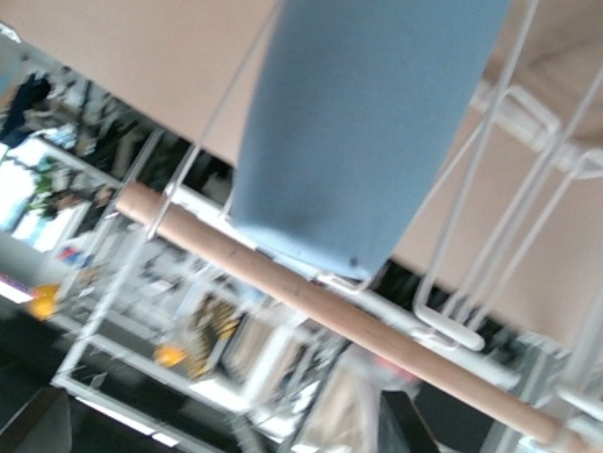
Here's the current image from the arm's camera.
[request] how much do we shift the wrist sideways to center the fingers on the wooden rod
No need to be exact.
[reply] 56 millimetres right
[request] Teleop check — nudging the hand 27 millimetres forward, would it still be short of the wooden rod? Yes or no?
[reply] Yes
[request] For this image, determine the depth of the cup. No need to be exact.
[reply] ~151 millimetres
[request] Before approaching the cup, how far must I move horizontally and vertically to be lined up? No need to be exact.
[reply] 44 millimetres right / 100 millimetres up
